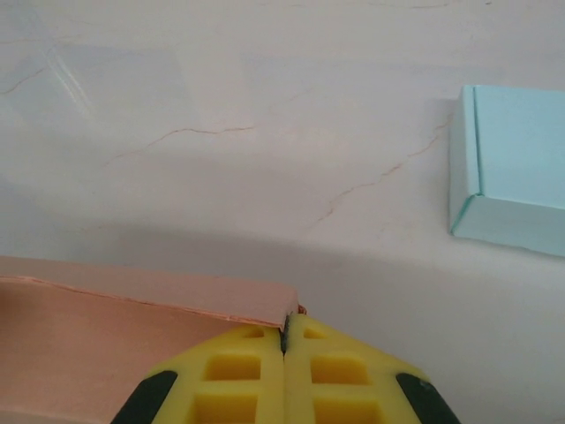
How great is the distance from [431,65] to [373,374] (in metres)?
0.331

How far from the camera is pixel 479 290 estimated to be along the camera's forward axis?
202 mm

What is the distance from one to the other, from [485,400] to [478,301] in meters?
0.052

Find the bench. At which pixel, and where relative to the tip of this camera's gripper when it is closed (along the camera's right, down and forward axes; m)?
(265, 106), offset (-0.015, -0.129, 0.218)

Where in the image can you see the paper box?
(132, 327)

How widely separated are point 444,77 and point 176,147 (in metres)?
0.246

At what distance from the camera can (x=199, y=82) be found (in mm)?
342

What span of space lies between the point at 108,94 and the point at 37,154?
8.8 cm

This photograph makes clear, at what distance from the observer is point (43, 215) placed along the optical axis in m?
0.266

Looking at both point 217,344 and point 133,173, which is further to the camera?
point 133,173

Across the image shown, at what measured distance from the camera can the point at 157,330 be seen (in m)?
0.122

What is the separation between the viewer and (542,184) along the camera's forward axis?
18.7 cm

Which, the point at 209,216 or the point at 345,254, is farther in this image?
the point at 209,216

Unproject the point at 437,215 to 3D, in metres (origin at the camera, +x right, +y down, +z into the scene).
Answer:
(0.105, 0.002, 0.232)

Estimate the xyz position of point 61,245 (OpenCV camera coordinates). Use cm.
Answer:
(-15.9, 2.4, 24.9)

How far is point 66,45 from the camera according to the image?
410 millimetres

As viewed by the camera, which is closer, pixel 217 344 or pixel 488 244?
pixel 217 344

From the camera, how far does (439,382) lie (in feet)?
0.583

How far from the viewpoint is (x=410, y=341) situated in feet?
0.623
